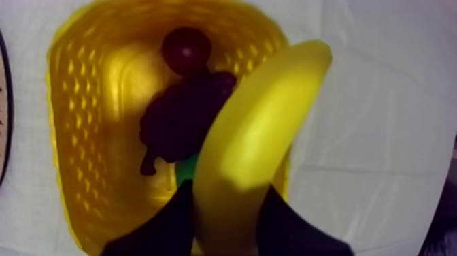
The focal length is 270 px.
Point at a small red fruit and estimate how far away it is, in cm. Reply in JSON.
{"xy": [185, 48], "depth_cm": 23.2}
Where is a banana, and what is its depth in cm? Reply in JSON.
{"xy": [258, 136], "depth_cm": 8.9}
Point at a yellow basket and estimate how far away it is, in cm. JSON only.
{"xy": [96, 102], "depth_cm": 21.2}
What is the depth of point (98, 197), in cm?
20.6
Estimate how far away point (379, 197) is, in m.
0.406
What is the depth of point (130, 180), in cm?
25.4
